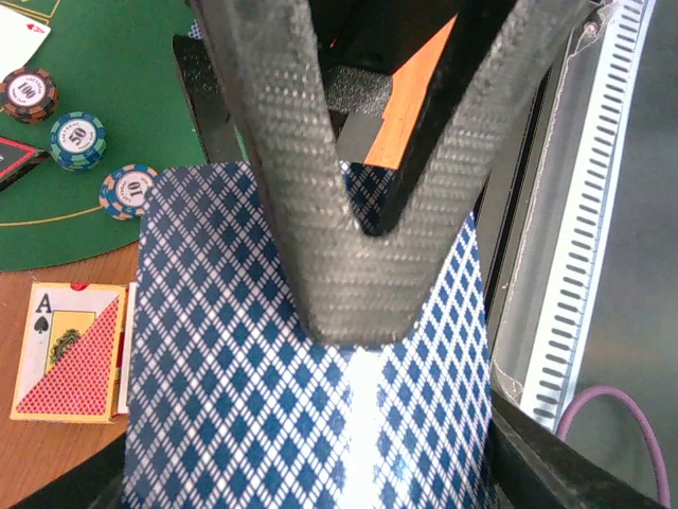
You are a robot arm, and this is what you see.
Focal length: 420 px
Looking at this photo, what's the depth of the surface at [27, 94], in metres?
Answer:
0.31
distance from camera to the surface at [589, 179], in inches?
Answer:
14
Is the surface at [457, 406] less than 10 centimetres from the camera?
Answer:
Yes
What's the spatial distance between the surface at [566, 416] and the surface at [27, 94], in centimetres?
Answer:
47
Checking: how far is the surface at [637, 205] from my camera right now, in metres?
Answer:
0.36
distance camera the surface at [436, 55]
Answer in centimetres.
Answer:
38
